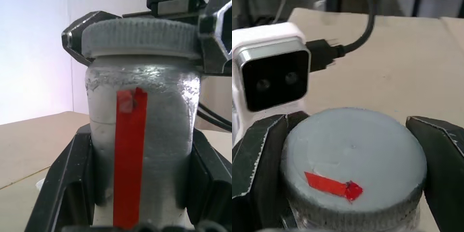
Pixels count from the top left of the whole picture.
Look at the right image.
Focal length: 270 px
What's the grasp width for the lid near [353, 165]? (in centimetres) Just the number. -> 4.2
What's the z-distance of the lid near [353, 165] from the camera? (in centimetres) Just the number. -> 7.7
